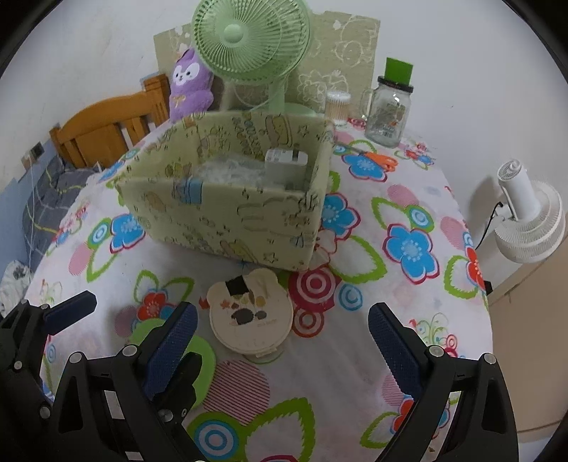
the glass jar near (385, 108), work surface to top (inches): 5
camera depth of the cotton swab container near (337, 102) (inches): 16
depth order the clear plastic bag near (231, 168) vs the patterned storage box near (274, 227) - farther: clear plastic bag
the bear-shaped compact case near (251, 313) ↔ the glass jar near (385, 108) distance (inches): 16
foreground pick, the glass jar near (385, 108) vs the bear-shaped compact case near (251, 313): bear-shaped compact case
